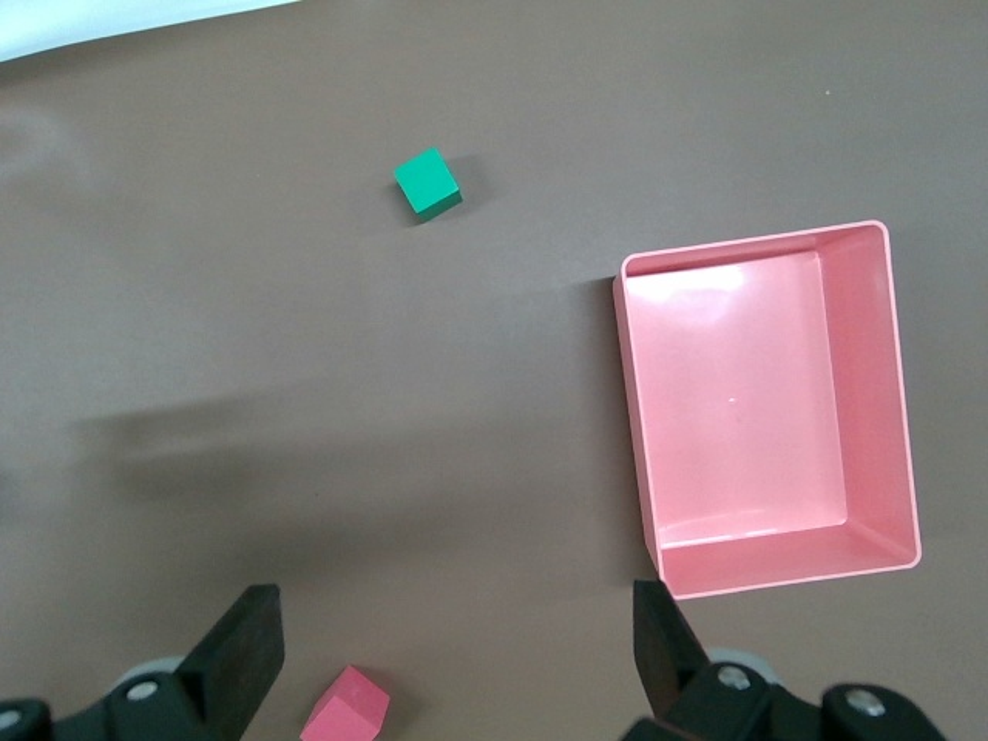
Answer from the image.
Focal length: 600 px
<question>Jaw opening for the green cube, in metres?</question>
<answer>about 0.050 m</answer>
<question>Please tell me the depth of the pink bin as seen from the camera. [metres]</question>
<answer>about 0.632 m</answer>
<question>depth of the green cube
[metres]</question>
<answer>about 0.582 m</answer>
